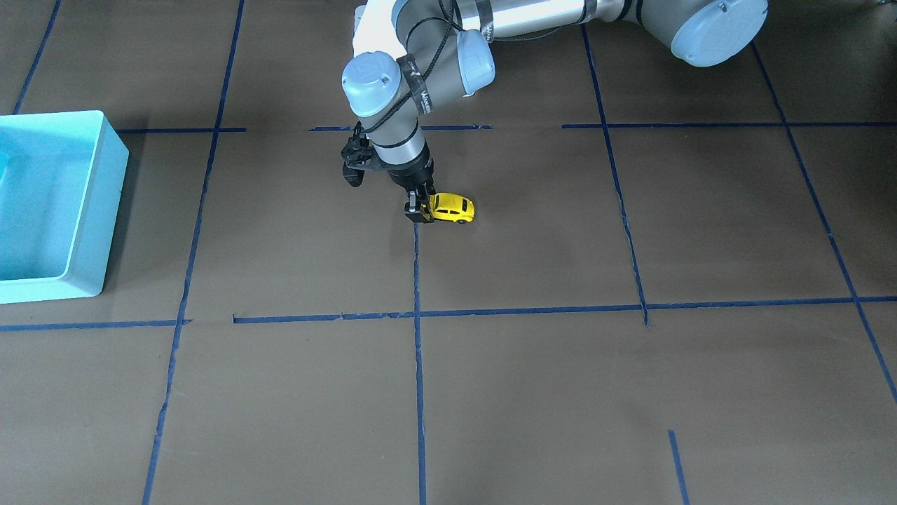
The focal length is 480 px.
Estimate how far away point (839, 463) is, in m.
0.766
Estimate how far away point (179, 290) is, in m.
0.836
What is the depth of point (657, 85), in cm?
106.7
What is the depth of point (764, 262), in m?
0.906
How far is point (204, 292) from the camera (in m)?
0.837
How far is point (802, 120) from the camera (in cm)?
105.2
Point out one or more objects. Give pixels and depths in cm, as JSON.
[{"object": "turquoise plastic bin", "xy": [63, 174], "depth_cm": 91.0}]
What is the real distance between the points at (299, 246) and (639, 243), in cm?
63.2
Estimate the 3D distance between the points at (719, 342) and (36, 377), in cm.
112.7
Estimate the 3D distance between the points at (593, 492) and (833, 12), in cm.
129.6
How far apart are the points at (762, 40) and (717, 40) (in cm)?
61.3
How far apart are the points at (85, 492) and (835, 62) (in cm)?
169.3
